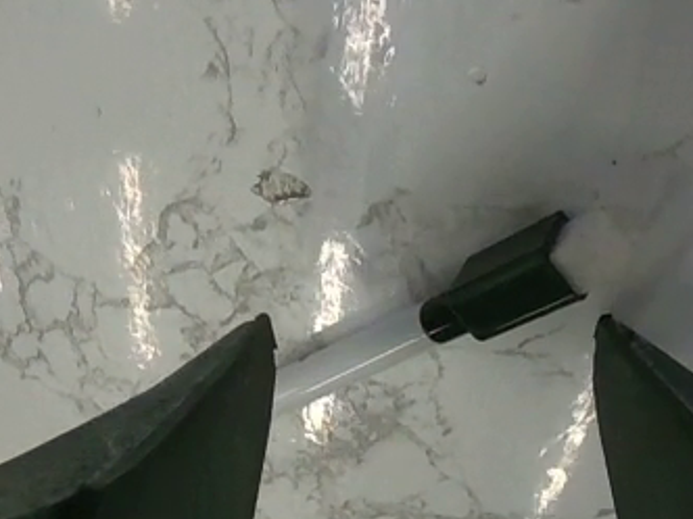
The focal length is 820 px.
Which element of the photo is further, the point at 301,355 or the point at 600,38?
the point at 301,355

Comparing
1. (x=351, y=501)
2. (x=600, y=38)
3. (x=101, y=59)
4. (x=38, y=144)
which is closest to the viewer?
(x=600, y=38)

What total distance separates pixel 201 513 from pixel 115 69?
94 millimetres

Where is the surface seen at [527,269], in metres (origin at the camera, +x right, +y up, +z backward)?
(0.030, -0.002, -0.131)

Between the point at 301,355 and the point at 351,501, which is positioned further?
the point at 351,501

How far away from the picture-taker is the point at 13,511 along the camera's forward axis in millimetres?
71

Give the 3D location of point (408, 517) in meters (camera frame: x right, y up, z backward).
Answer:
(0.016, -0.064, -0.205)

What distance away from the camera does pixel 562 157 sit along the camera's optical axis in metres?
0.130

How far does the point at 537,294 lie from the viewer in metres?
0.133

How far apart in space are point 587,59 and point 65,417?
191 millimetres

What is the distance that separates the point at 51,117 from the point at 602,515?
0.146 m

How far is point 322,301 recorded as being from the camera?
174 millimetres

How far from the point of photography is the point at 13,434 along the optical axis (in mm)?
270

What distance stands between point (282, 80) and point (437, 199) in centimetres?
3.5

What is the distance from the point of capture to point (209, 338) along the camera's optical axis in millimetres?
199

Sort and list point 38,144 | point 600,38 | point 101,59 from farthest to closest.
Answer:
point 38,144
point 101,59
point 600,38

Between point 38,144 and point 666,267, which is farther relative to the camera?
point 38,144

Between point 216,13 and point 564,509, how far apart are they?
0.126 m

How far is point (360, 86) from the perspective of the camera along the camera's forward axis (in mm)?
140

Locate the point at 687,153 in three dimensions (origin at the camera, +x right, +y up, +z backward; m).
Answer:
(0.053, 0.016, -0.120)

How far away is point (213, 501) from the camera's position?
112mm

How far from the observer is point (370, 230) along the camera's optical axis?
15.7 cm
